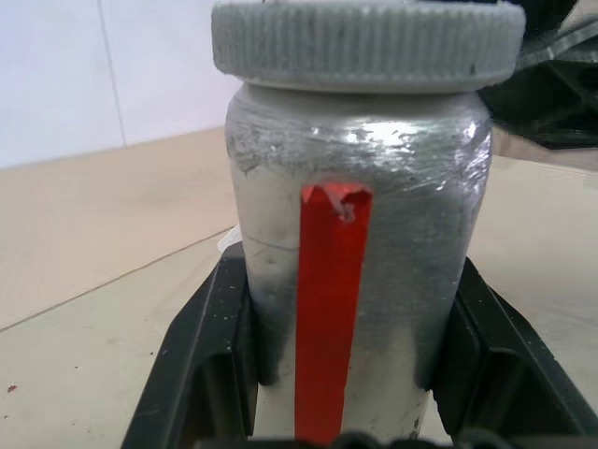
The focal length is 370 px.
In this image, the depth of the spot at pixel (x=246, y=276) is roughly 7.2 centimetres.
Comparing the spot at pixel (x=128, y=343) and the spot at pixel (x=518, y=328), the smaller distance from the camera belongs to the spot at pixel (x=518, y=328).
From the viewpoint of this photo, the spot at pixel (x=137, y=285) is 27.9 centimetres away.
